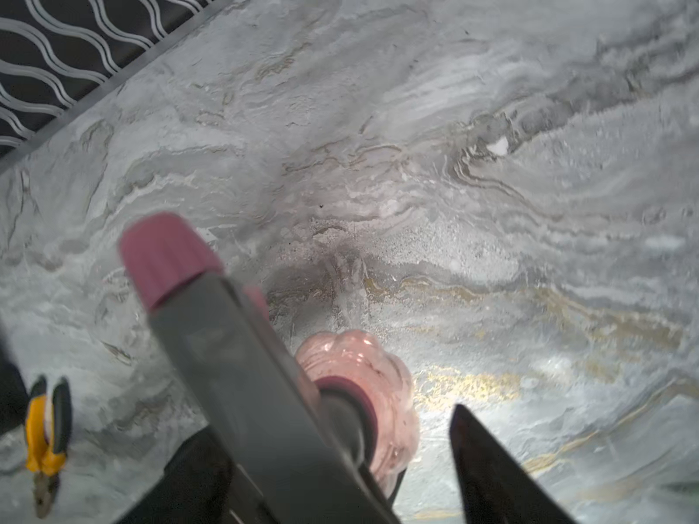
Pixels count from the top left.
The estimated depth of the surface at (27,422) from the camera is 38.8cm.
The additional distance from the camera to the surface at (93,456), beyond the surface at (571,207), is 8.7cm.
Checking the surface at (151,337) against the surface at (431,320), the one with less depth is the surface at (431,320).
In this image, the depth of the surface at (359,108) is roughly 33.7cm.
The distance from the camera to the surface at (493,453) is 7.3cm.
